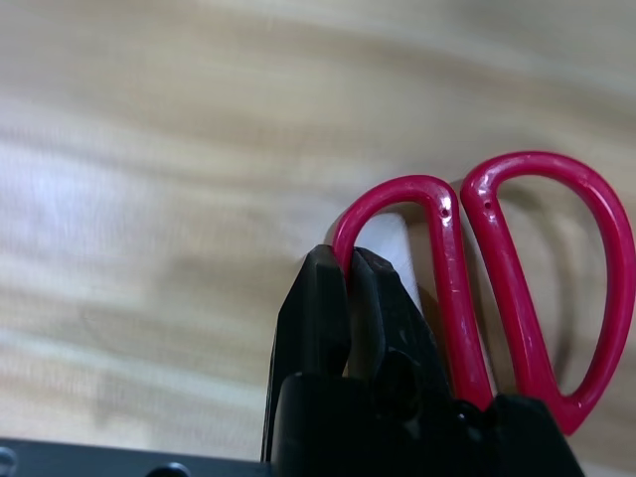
* **pixel [262, 375] range from camera (inches):** 4.8
* **pixel [223, 191] range from camera (inches):** 5.1
* **pixel [625, 151] range from camera (inches):** 4.9
* **pixel [30, 80] range from camera (inches):** 5.5
* **pixel [22, 86] range from camera (inches):** 5.5
* **pixel [141, 41] range from camera (inches):** 5.4
